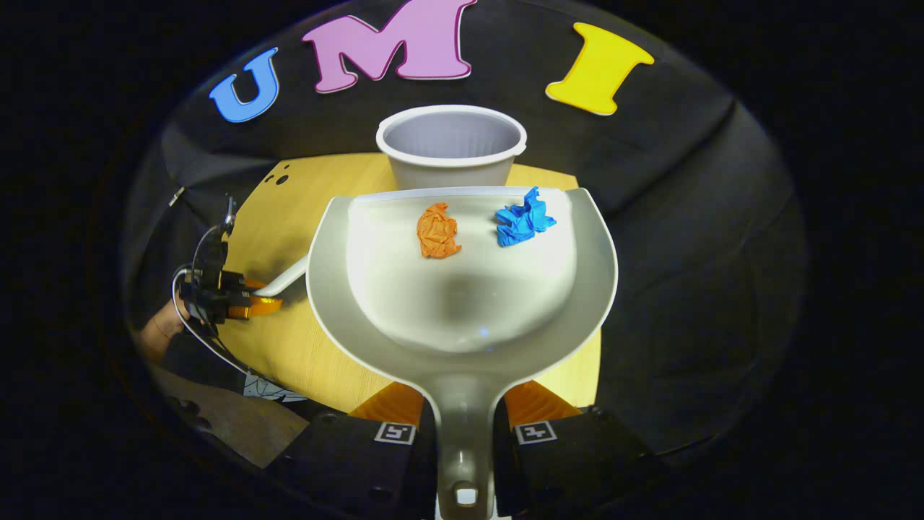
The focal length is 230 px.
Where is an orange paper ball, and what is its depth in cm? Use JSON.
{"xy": [437, 230], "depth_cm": 17.8}
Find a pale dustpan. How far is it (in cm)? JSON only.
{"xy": [462, 303], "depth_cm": 16.6}
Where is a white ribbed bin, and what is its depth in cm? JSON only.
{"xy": [451, 144], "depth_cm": 42.4}
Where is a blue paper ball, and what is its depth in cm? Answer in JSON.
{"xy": [524, 219], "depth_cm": 16.9}
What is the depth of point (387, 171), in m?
0.57
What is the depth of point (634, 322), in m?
0.47
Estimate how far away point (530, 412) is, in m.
0.08
